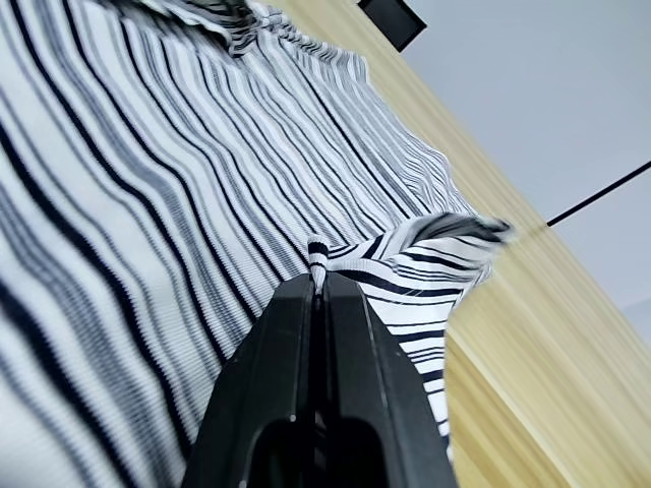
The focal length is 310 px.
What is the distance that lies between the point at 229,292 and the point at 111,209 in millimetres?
46

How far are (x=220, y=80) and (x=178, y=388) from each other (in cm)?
17.4

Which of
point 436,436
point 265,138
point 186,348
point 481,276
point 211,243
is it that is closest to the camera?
point 436,436

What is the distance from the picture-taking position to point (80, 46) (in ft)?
0.41

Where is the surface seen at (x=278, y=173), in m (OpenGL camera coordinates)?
(-0.024, 0.049, -0.165)

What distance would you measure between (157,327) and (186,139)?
0.09m

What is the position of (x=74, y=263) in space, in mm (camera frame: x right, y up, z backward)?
(-68, 0, -85)

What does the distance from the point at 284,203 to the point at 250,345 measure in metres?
0.10

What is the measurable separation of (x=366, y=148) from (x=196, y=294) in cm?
21.2

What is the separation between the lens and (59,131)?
103 mm

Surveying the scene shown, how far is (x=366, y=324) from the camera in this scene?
0.231ft

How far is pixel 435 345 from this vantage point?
0.15 m

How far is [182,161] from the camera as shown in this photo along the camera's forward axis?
0.13m

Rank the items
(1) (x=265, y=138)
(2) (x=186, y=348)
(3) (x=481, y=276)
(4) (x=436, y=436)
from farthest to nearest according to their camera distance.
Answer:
(3) (x=481, y=276), (1) (x=265, y=138), (2) (x=186, y=348), (4) (x=436, y=436)

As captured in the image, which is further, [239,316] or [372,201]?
[372,201]

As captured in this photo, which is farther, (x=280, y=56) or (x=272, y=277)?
(x=280, y=56)

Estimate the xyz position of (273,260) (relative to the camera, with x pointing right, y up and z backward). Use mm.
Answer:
(-21, 1, -128)

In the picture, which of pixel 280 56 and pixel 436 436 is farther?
pixel 280 56

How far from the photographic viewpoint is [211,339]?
9.7 centimetres

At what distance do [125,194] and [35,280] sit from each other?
0.137 ft

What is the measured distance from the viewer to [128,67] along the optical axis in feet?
0.46

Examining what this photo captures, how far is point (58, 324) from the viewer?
0.07m

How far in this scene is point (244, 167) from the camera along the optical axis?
0.494ft
